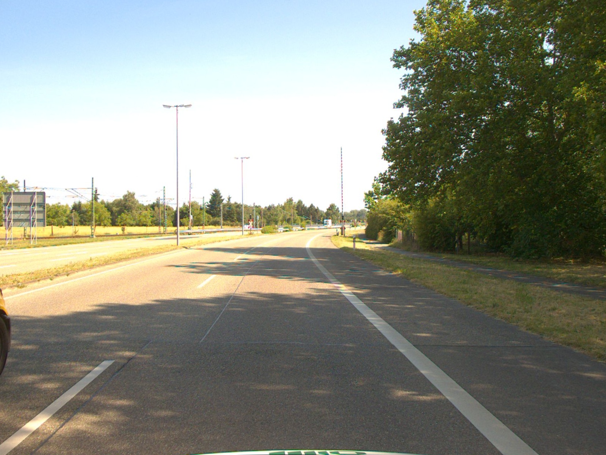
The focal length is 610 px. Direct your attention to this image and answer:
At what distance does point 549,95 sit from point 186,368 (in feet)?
80.8

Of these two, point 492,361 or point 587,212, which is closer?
point 492,361

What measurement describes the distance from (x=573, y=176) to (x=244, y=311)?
24.3 m

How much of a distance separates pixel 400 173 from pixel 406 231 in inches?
825

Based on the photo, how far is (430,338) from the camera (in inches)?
335

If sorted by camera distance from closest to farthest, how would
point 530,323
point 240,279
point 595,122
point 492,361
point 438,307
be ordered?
point 492,361 < point 530,323 < point 438,307 < point 240,279 < point 595,122

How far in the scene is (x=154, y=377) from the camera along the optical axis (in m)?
6.19

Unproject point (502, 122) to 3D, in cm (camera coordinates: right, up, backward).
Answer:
(912, 456, -2818)

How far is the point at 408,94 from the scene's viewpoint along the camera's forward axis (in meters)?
37.3

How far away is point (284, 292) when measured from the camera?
14219 mm

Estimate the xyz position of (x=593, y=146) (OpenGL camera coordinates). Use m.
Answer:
(9.12, 2.42, -19.46)

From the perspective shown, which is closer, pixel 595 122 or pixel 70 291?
pixel 70 291

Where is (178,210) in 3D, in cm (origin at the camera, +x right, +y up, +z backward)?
(-925, 122, -4518)

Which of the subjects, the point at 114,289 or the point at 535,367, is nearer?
the point at 535,367

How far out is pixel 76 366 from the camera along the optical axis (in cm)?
655

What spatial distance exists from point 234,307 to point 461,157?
2312 cm

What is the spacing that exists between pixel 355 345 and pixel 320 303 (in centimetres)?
413

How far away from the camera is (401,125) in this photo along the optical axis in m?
34.4

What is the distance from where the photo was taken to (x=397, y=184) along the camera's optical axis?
112 feet

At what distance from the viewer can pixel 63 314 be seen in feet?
33.6

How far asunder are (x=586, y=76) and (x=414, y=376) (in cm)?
1788

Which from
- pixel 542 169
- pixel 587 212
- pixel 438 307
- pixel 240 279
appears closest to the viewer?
pixel 438 307

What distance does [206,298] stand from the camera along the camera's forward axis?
1268 cm
